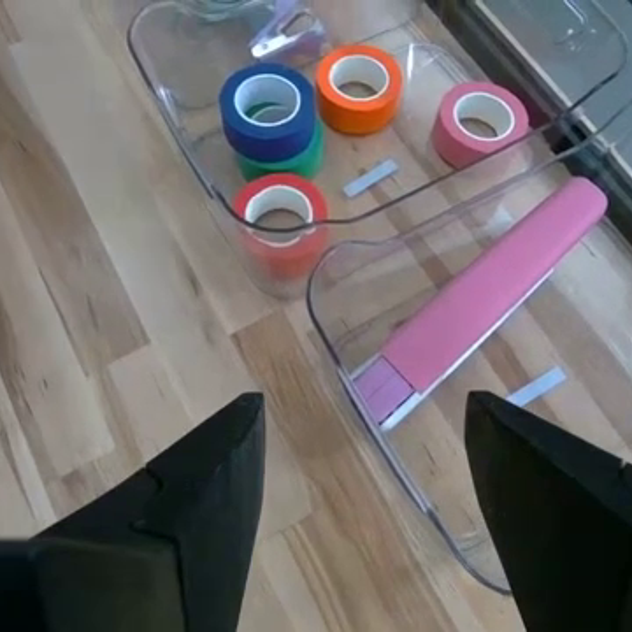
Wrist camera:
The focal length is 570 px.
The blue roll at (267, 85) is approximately 0.059 m in width.
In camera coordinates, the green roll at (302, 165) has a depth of 0.385 m.
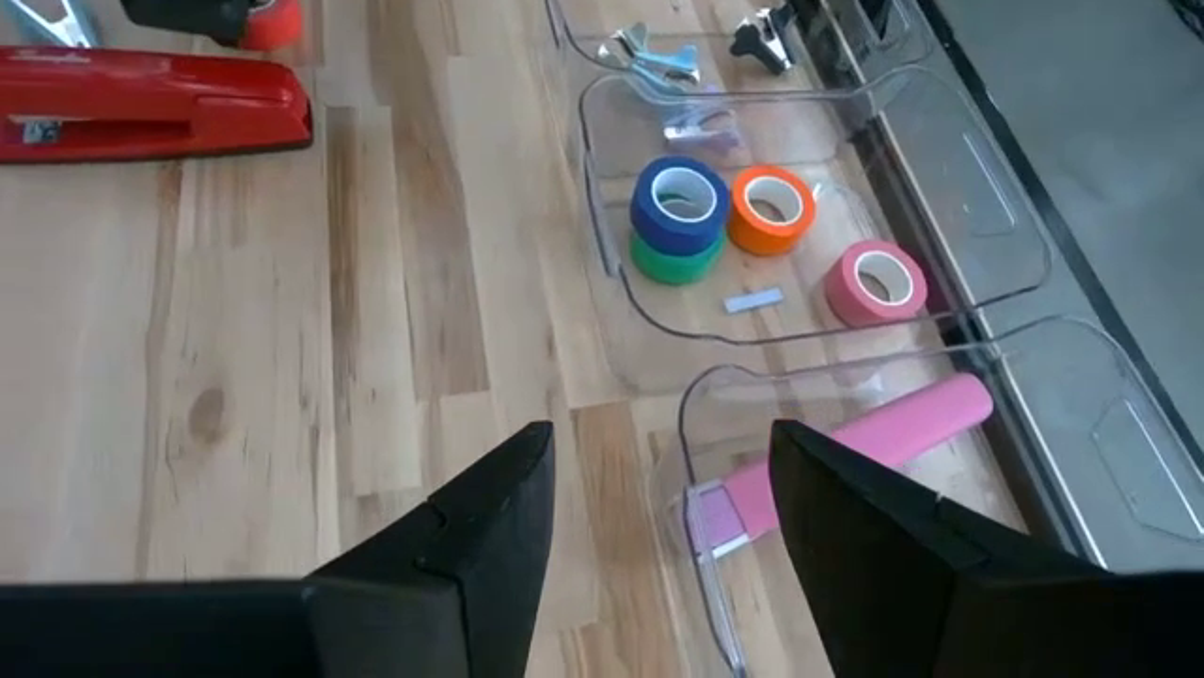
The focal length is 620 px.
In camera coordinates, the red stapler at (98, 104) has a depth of 0.358 m.
